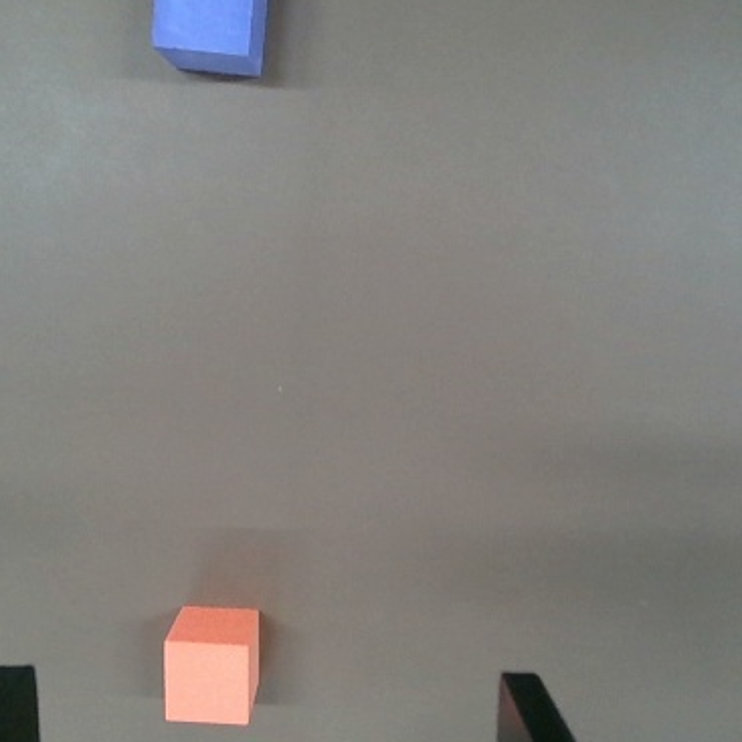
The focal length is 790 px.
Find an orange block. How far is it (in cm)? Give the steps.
Position in the image: (215, 668)
Opposite edges: (212, 607), (212, 724)
Apparent size = 724 - 607 = 117 px
True size ≈ 8.3 cm
Distance = focal length * true size / apparent size = 790 * 8.3 / 117 = 56.0 cm
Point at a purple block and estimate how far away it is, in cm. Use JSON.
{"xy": [211, 5], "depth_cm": 46.4}
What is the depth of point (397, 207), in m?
0.539
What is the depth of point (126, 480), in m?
0.584
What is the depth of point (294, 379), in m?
0.565
